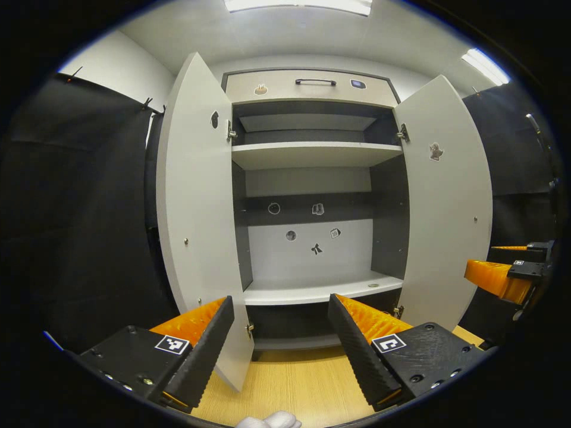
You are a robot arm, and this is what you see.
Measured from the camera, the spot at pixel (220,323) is ten centimetres away.
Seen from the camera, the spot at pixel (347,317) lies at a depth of ten centimetres.
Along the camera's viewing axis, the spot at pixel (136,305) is thirty centimetres out.
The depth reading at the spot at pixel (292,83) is twenty-three centimetres.
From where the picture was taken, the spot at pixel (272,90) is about twenty-three centimetres away.
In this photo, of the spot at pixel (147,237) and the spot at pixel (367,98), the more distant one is the spot at pixel (147,237).
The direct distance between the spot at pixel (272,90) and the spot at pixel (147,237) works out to forty-six centimetres.
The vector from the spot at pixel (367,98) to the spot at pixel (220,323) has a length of thirty-seven centimetres.
